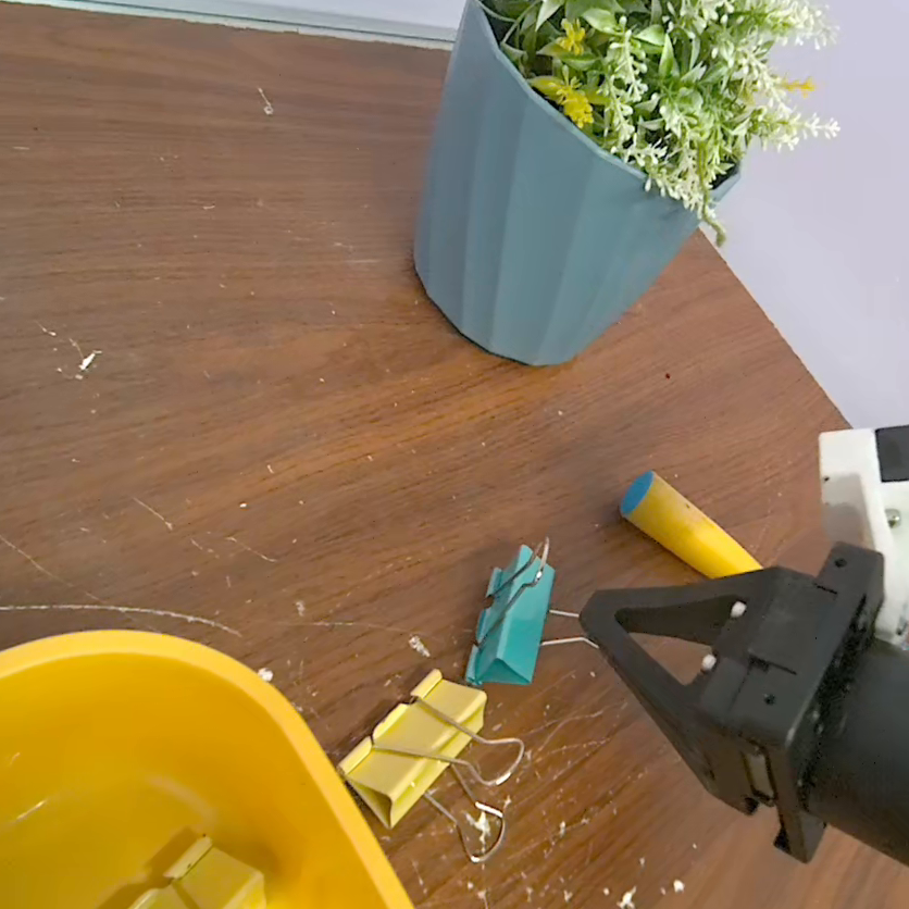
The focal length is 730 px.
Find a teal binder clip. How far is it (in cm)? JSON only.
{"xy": [519, 590], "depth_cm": 30.2}
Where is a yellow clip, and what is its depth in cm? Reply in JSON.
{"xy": [388, 776], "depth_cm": 24.4}
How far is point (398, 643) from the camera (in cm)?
28.3
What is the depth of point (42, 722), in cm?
18.3
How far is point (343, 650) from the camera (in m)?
0.27
